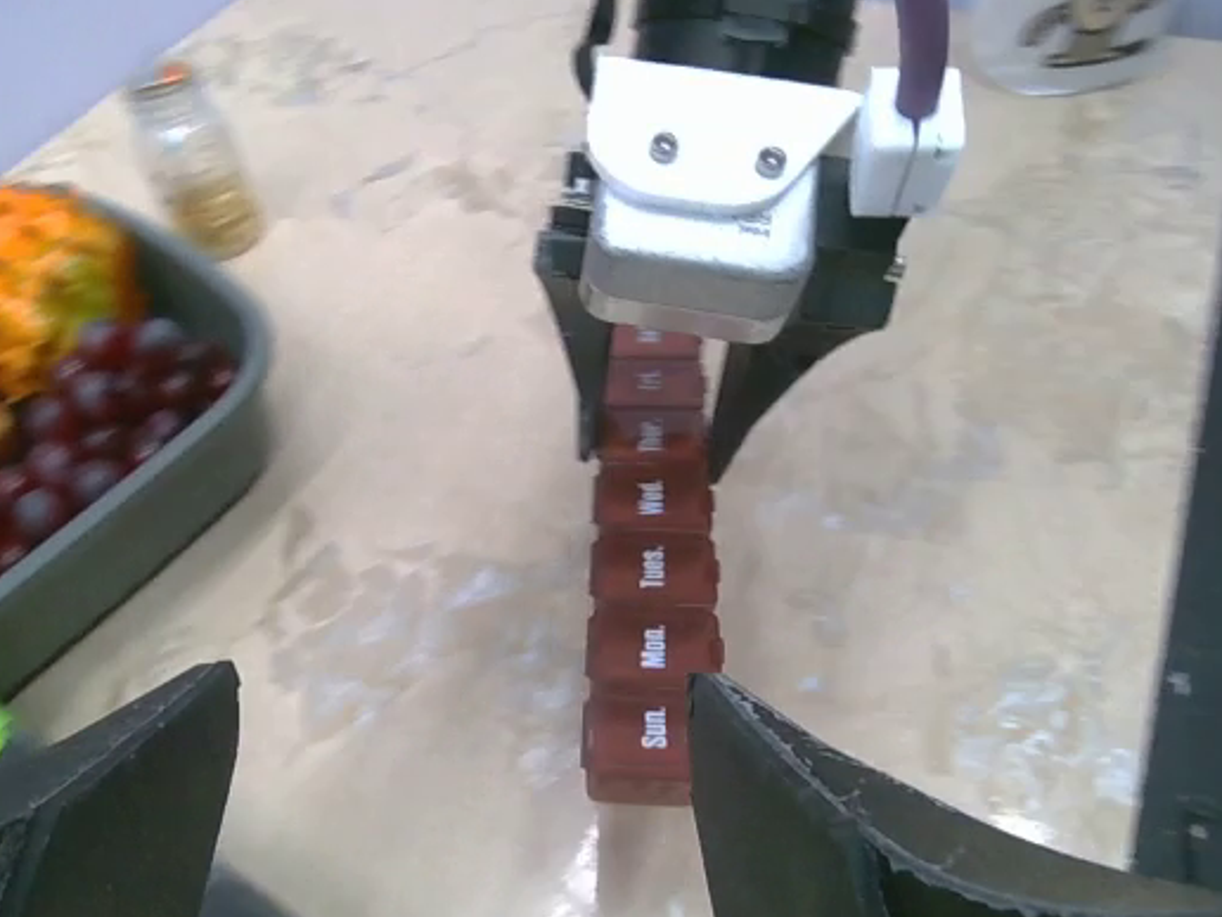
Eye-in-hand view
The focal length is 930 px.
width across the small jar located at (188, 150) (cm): 4.7
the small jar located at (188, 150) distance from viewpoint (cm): 48.1
